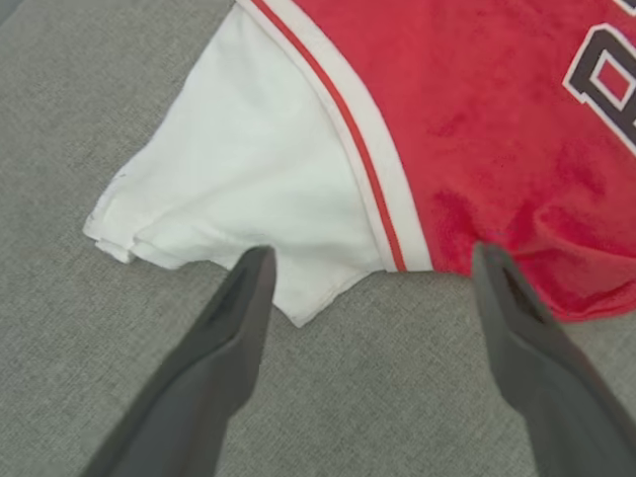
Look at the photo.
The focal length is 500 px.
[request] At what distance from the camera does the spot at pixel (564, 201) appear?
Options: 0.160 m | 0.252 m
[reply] 0.160 m
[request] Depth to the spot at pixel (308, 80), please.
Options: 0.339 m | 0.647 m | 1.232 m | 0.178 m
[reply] 0.178 m
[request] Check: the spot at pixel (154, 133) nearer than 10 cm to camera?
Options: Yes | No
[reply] No
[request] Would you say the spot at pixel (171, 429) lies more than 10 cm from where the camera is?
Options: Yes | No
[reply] No
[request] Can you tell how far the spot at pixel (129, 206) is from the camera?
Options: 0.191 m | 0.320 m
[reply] 0.191 m
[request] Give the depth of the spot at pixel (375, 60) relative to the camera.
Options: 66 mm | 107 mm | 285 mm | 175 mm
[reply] 175 mm
